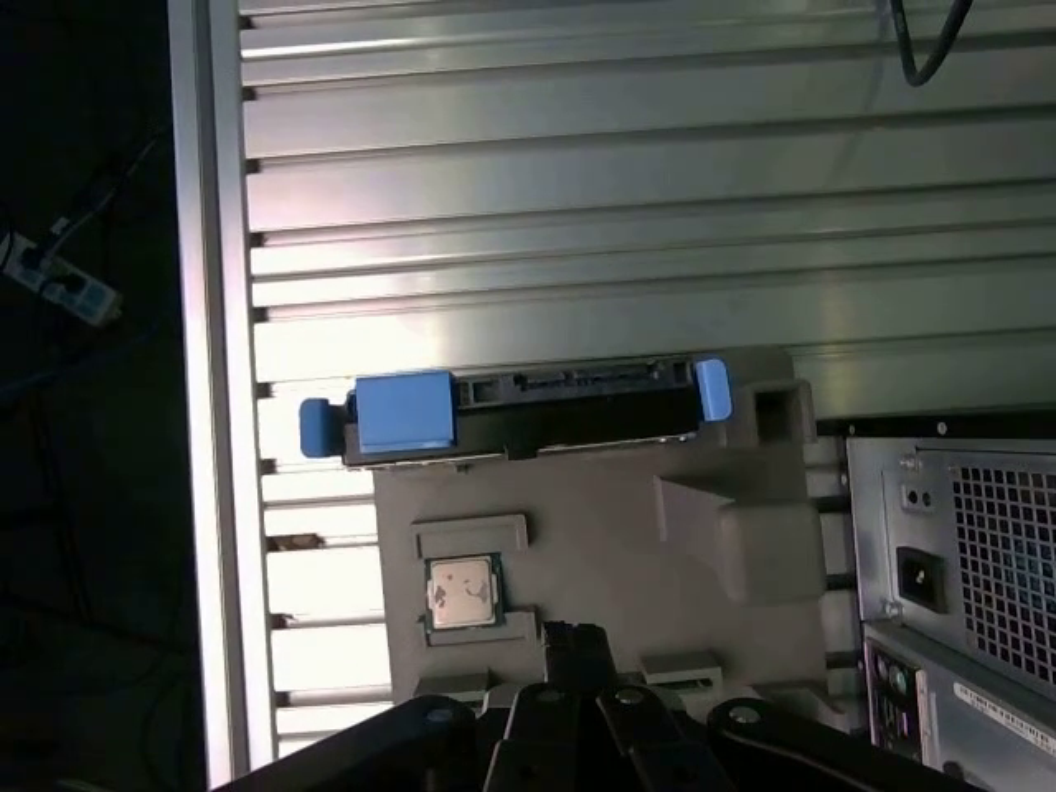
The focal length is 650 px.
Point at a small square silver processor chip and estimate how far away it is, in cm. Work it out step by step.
Position in the image: (464, 584)
Opposite edges: (428, 595), (497, 589)
Apparent size = √((497 - 428)² + (595 - 589)²) = 69 px
Real size ≈ 3.4 cm
Depth = focal length · real size / apparent size = 650 · 3.4 / 69 = 32.0 cm
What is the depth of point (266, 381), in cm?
33.9
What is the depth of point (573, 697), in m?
0.113
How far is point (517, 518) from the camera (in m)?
0.318
